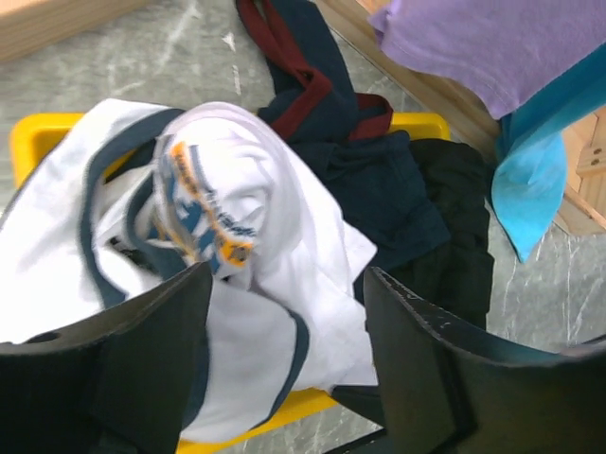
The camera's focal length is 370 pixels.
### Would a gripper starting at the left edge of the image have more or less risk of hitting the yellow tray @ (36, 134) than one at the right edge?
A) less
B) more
B) more

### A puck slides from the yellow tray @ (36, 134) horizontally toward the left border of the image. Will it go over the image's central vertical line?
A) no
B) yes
A) no

